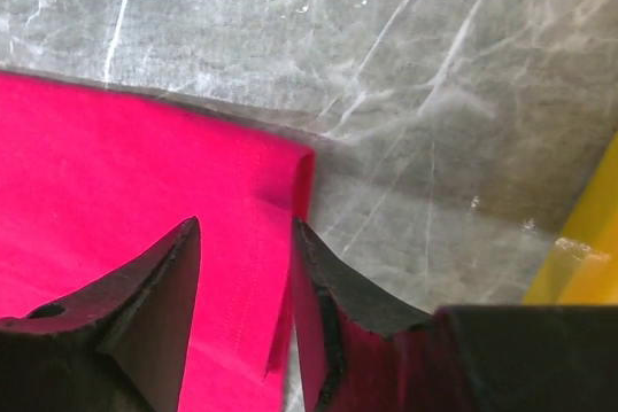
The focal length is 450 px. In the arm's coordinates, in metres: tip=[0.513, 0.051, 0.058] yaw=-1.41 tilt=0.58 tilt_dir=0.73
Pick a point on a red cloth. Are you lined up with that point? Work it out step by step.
Red cloth: at (26, 185)
Spot straight below the gripper: (273, 191)
Offset right in the picture ≈ -0.133 m
Offset up in the picture ≈ -0.019 m
Picture right, in the arm's axes = (cos(yaw), sin(yaw)) = (cos(-1.41), sin(-1.41)) = (0.160, -0.987)
Picture up, in the arm's axes = (-sin(yaw), cos(yaw)) = (0.987, 0.160)
Move = offset right · picture right + offset up · picture up = -0.133 · (0.160, -0.987) + (-0.019) · (0.987, 0.160) = (-0.040, 0.128) m
New position = tip + move = (0.513, 0.051) + (-0.040, 0.128) = (0.473, 0.179) m
Distance to move = √((-0.040)² + 0.128²) = 0.134 m
Lined up (within 0.02 m)? 0.134 ≥ 0.02, so no
